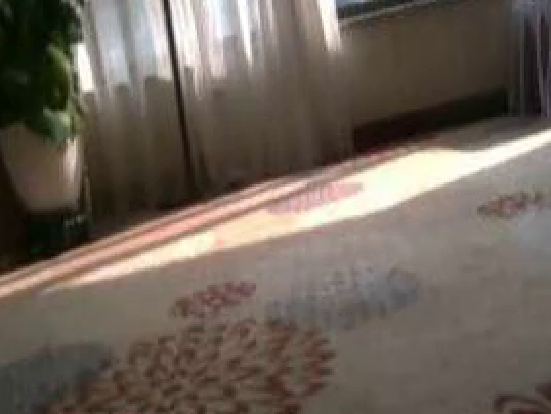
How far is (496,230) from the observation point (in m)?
1.54

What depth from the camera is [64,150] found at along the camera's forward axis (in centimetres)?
254.1

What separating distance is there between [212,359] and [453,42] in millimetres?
2381

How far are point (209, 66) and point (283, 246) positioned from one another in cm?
147.3

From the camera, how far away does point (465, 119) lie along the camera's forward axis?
10.720 feet

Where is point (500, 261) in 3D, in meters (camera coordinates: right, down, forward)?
(0.448, 0.082, 1.337)

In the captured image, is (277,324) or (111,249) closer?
(277,324)

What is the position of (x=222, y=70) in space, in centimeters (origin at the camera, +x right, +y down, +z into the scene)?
(-26.1, -48.6, 318.7)

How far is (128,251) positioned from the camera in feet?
7.75

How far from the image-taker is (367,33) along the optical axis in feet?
10.66

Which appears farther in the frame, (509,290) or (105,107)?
(105,107)

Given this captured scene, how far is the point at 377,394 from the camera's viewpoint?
957mm

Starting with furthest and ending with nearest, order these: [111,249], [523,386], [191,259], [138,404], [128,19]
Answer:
[128,19], [111,249], [191,259], [138,404], [523,386]

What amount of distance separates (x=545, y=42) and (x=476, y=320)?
78.04 inches

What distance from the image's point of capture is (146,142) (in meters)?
3.23

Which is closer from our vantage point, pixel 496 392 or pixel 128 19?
pixel 496 392

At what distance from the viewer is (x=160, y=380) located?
47.37 inches

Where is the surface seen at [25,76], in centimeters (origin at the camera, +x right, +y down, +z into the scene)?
(-91.6, -35.5, 241.5)

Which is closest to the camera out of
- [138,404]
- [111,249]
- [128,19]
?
[138,404]

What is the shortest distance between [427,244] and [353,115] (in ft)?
5.74

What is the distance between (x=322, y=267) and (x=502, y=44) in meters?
2.04

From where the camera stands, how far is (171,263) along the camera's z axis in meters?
2.02

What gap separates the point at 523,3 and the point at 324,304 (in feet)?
6.71
